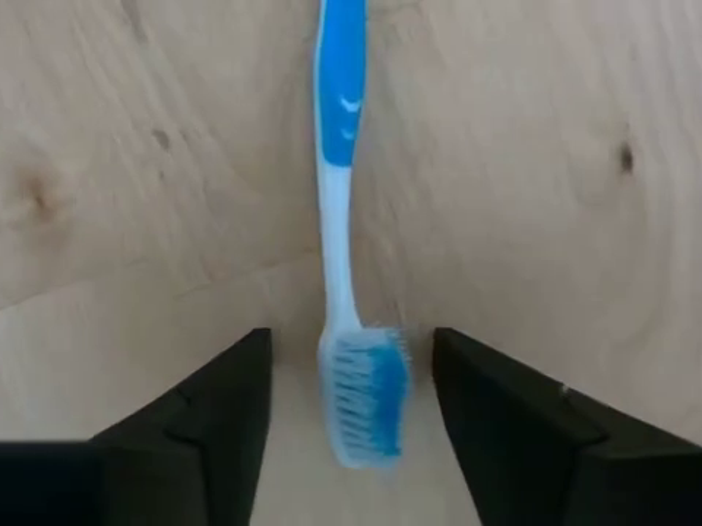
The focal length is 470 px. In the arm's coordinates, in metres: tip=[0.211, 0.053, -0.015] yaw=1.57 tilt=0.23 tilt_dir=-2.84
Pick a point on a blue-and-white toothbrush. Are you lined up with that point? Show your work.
Blue-and-white toothbrush: at (340, 219)
Where the gripper would land: (352, 344)
Gap right in the image: about -0.003 m
Gap up in the image: about 0.029 m
Image right, in the arm's axes = (cos(yaw), sin(yaw)) = (cos(1.57), sin(1.57)) = (0.001, 1.000)
Image up, in the arm's axes = (-sin(yaw), cos(yaw)) = (-1.000, 0.001)
Move = gap right * image right + gap up * image up = -0.003 * (0.001, 1.000) + 0.029 * (-1.000, 0.001) = (-0.029, -0.003) m
New position = tip + move = (0.211, 0.053) + (-0.029, -0.003) = (0.182, 0.050) m
Length of the move = sqrt((-0.029)^2 + (-0.003)^2) = 0.029 m
Lined up (within 0.02 m)? 0.029 >= 0.02, so no
